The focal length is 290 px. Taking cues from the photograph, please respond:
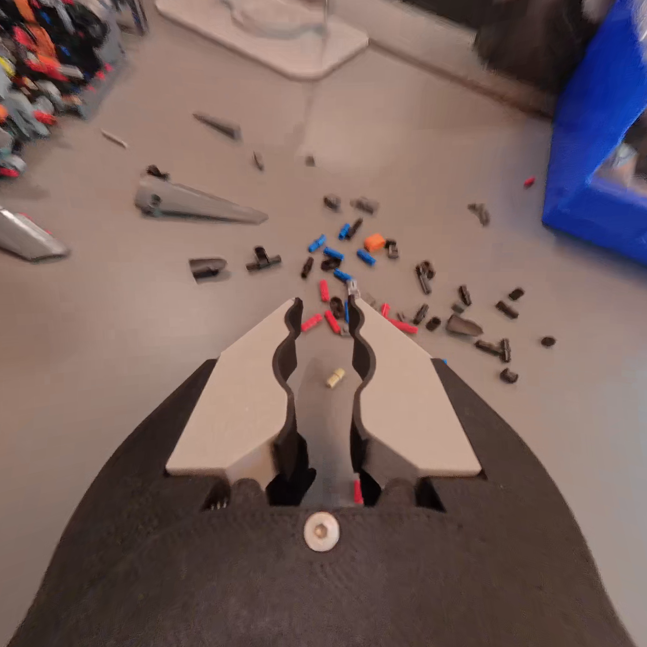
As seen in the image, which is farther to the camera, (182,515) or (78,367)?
(78,367)

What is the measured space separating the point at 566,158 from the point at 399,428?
32.8 centimetres

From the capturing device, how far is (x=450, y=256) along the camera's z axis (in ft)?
0.759

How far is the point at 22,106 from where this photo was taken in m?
0.211

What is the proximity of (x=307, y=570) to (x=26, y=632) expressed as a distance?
0.040 m

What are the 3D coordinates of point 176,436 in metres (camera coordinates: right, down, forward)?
(-0.034, 0.027, 0.069)

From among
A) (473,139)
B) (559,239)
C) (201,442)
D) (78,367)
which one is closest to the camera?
(201,442)

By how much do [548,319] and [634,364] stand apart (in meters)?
0.063

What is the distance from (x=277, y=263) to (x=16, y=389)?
15.4 cm

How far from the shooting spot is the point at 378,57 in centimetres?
37.8

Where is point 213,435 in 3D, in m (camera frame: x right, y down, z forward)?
(-0.026, 0.027, 0.069)

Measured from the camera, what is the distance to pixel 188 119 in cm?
26.8

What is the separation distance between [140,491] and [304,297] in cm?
14.9

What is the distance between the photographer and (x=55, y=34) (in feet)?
0.821

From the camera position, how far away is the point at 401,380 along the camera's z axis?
0.280 ft

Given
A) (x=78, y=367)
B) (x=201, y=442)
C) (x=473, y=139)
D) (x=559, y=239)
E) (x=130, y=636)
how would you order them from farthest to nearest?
(x=473, y=139)
(x=559, y=239)
(x=78, y=367)
(x=201, y=442)
(x=130, y=636)

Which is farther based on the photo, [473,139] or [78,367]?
[473,139]

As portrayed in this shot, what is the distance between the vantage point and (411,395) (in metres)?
0.080

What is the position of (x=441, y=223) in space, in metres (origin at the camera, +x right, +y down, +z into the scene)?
(0.099, -0.083, 0.248)

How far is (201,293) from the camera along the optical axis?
0.187 metres

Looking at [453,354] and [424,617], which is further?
[453,354]

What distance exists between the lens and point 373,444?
2.71 inches
